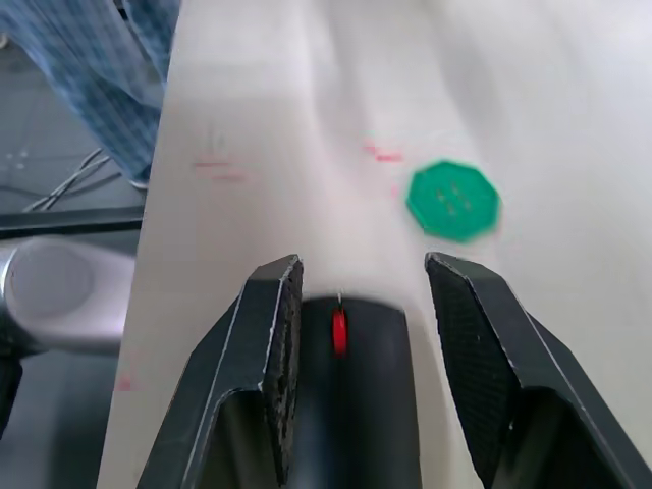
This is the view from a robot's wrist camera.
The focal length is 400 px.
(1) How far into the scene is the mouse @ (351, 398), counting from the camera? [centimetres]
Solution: 14.8 centimetres.
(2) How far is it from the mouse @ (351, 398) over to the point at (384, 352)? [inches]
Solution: 0.9 inches.
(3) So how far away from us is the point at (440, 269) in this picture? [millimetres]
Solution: 88 millimetres.
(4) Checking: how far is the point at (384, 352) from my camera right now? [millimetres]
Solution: 159 millimetres.
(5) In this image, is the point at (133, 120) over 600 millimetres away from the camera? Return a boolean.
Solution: True
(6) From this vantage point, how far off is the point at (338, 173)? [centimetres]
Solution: 22.4 centimetres.
